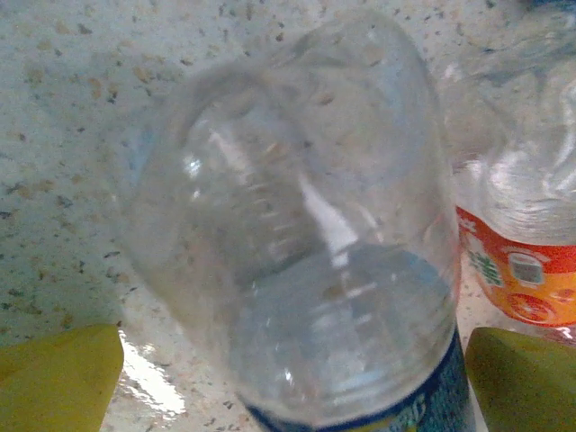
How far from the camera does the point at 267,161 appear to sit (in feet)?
0.34

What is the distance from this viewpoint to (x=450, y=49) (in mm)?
118

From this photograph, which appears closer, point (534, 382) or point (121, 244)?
point (534, 382)

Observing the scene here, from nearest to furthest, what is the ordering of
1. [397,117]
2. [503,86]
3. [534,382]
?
[534,382], [503,86], [397,117]

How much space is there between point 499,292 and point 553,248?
0.03 metres

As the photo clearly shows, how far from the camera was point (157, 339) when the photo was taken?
0.10 metres

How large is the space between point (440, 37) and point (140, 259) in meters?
0.12

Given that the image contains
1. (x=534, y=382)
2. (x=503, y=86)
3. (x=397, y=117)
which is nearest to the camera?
(x=534, y=382)

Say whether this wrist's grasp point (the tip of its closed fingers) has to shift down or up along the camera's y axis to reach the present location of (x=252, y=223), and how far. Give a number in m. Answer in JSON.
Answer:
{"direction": "up", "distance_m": 0.032}

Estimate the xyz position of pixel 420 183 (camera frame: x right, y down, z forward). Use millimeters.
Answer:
(46, -11, 122)

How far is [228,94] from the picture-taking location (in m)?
0.09

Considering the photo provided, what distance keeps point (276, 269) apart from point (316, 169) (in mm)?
33

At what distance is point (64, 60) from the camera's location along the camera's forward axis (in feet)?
0.25

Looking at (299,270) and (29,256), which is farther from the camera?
(299,270)

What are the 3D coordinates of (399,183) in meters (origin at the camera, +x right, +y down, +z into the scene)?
(0.038, -0.011, 0.120)

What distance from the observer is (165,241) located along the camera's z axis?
0.318ft

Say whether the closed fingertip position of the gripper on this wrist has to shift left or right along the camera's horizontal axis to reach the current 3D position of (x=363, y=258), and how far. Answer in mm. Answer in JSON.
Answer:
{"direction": "right", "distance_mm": 23}

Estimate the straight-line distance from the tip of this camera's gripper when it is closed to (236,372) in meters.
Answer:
0.03

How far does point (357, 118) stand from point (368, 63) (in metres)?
0.02

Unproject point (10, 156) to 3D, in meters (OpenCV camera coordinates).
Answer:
(-0.062, -0.013, 0.078)

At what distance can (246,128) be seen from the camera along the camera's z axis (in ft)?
0.32

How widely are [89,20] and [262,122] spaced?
0.152ft

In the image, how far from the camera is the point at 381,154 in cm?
11.6

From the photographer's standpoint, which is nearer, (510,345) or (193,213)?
(510,345)

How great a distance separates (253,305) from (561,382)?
0.07 meters

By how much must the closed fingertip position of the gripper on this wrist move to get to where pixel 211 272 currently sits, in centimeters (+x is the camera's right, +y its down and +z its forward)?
(-2.4, -1.7, 1.1)

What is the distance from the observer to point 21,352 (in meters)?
0.07
